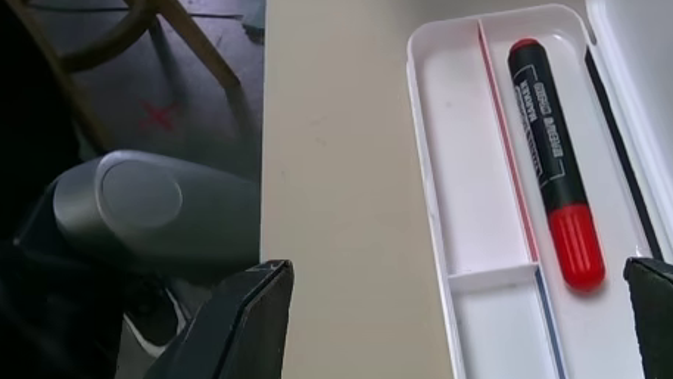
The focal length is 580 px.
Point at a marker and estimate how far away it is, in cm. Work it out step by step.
Position in the image: (544, 118)
Endpoints: (536, 170), (574, 160)
Size in the image = sqrt((574 - 536)**2 + (170 - 160)**2) = 39 px
Physical size ~ 1.6 cm
Distance from the camera = focal length * physical size / size in the image = 580 * 1.6 / 39 = 23.8 cm
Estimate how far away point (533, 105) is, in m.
0.253
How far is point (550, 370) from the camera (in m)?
0.213
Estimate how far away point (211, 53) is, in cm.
117.3
